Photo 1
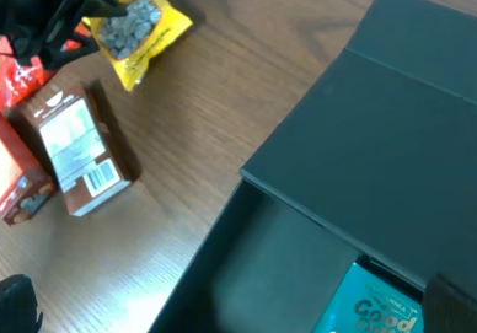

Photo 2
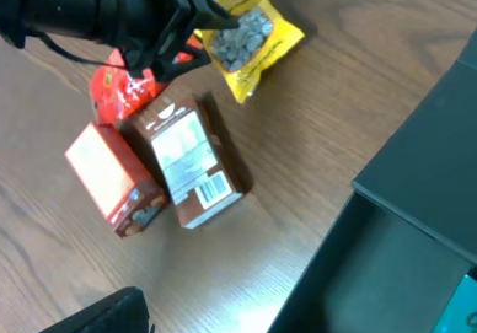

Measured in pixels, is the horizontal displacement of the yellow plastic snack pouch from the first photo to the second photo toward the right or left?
Right.
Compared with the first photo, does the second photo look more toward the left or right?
Left.
